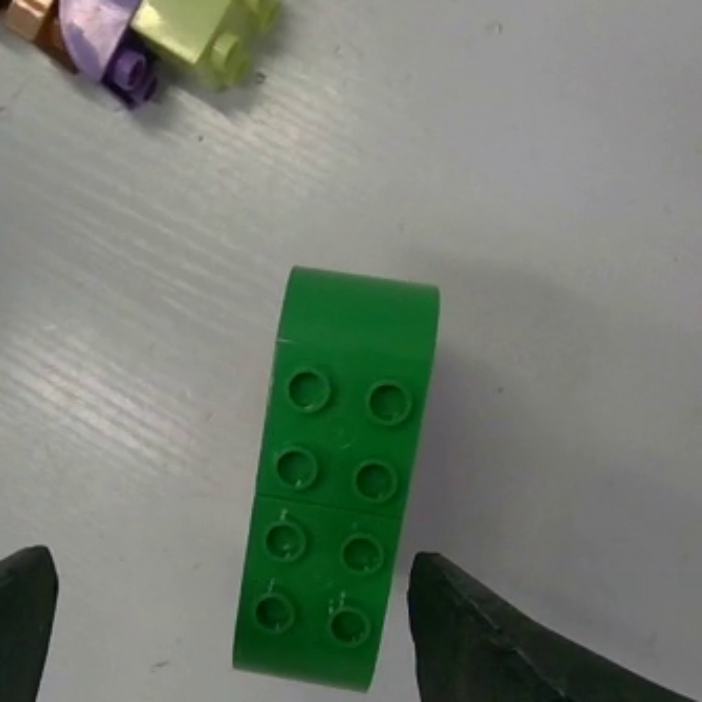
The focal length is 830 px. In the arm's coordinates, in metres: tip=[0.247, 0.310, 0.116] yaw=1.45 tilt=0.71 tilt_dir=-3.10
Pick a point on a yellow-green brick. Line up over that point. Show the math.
Yellow-green brick: at (202, 15)
Going straight down, the gripper lands at: (249, 537)
Error right in the picture ≈ -0.017 m
Error up in the picture ≈ 0.114 m
Picture right, in the arm's axes = (cos(yaw), sin(yaw)) = (cos(1.45), sin(1.45)) = (0.121, 0.993)
Picture up, in the arm's axes = (-sin(yaw), cos(yaw)) = (-0.993, 0.121)
Move = error right * picture right + error up * picture up = -0.017 * (0.121, 0.993) + 0.114 * (-0.993, 0.121) = (-0.115, -0.003) m
New position = tip + move = (0.247, 0.310) + (-0.115, -0.003) = (0.132, 0.307) m
Length of the move = sqrt((-0.115)^2 + (-0.003)^2) = 0.115 m
Already lined up (within 0.02 m)? 0.115 >= 0.02, so no
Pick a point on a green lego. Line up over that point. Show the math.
Green lego: at (355, 351)
Going straight down, the gripper lands at: (249, 537)
Error right in the picture ≈ 0.022 m
Error up in the picture ≈ 0.038 m
Picture right, in the arm's axes = (cos(yaw), sin(yaw)) = (cos(1.45), sin(1.45)) = (0.121, 0.993)
Picture up, in the arm's axes = (-sin(yaw), cos(yaw)) = (-0.993, 0.121)
Move = error right * picture right + error up * picture up = 0.022 * (0.121, 0.993) + 0.038 * (-0.993, 0.121) = (-0.035, 0.026) m
New position = tip + move = (0.247, 0.310) + (-0.035, 0.026) = (0.212, 0.336) m
Length of the move = sqrt((-0.035)^2 + 0.026^2) = 0.044 m
Already lined up (within 0.02 m)? 0.044 >= 0.02, so no
